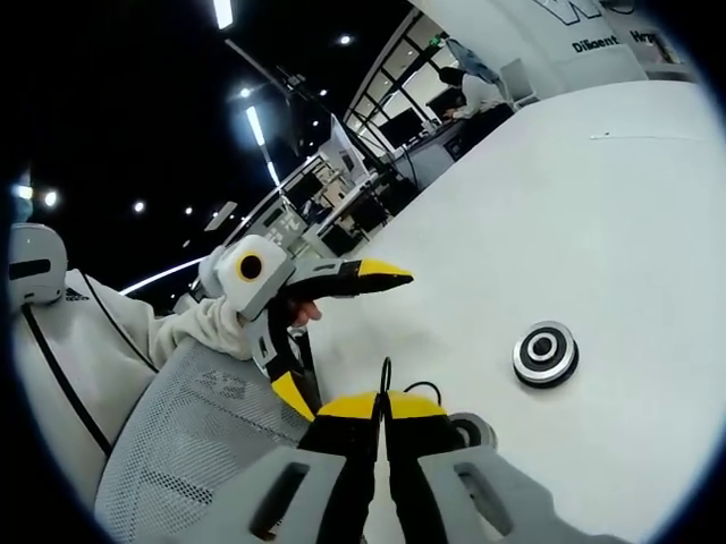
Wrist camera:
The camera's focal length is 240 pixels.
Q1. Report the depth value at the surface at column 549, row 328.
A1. 0.119 meters

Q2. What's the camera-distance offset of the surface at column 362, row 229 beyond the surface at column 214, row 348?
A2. 3.897 meters

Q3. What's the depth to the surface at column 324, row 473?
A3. 0.045 meters

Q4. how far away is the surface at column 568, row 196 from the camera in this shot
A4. 0.202 meters

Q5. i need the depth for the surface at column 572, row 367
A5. 0.098 meters

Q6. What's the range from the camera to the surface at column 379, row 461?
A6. 0.147 meters

